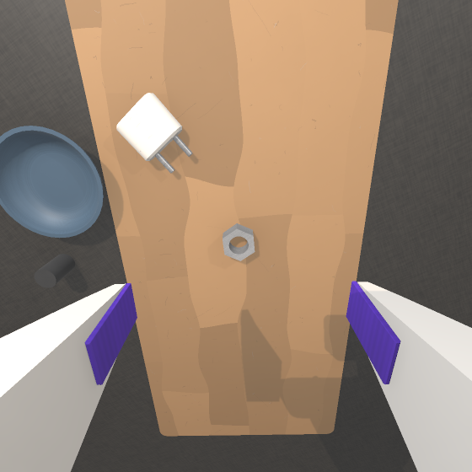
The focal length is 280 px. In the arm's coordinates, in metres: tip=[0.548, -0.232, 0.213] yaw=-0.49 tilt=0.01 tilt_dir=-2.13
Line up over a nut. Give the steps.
Nut: pixel (238, 250)
Where the gripper would land: (240, 206)
Error right in the picture ≈ -0.001 m
Error up in the picture ≈ -0.038 m
Picture right, in the arm's axes = (cos(yaw), sin(yaw)) = (cos(-0.49), sin(-0.49)) = (0.882, -0.471)
Picture up, in the arm's axes = (-sin(yaw), cos(yaw)) = (0.471, 0.882)
Move = error right · picture right + error up · picture up = -0.001 · (0.882, -0.471) + (-0.038) · (0.471, 0.882) = (-0.019, -0.033) m
Target = tip + move = (0.548, -0.232) + (-0.019, -0.033) = (0.529, -0.265) m
Distance to move = √((-0.019)² + (-0.033)²) = 0.038 m
Lined up before moving (within 0.02 m)? 0.038 ≥ 0.02, so no
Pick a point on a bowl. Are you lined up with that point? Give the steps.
Bowl: pixel (48, 182)
Where the gripper would land: (240, 206)
Error right in the picture ≈ -0.154 m
Error up in the picture ≈ 0.022 m
Picture right, in the arm's axes = (cos(yaw), sin(yaw)) = (cos(-0.49), sin(-0.49)) = (0.882, -0.471)
Picture up, in the arm's axes = (-sin(yaw), cos(yaw)) = (0.471, 0.882)
Move = error right · picture right + error up · picture up = -0.154 · (0.882, -0.471) + 0.022 · (0.471, 0.882) = (-0.125, 0.092) m
Target = tip + move = (0.548, -0.232) + (-0.125, 0.092) = (0.423, -0.140) m
Distance to move = √((-0.125)² + 0.092²) = 0.155 m
Lined up (within 0.02 m)? 0.155 ≥ 0.02, so no
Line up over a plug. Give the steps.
Plug: pixel (151, 129)
Where the gripper would land: (240, 206)
Error right in the picture ≈ -0.062 m
Error up in the picture ≈ 0.061 m
Picture right, in the arm's axes = (cos(yaw), sin(yaw)) = (cos(-0.49), sin(-0.49)) = (0.882, -0.471)
Picture up, in the arm's axes = (-sin(yaw), cos(yaw)) = (0.471, 0.882)
Move = error right · picture right + error up · picture up = -0.062 · (0.882, -0.471) + 0.061 · (0.471, 0.882) = (-0.026, 0.083) m
Target = tip + move = (0.548, -0.232) + (-0.026, 0.083) = (0.522, -0.149) m
Distance to move = √((-0.026)² + 0.083²) = 0.087 m
Lined up before moving (within 0.02 m)? 0.087 ≥ 0.02, so no
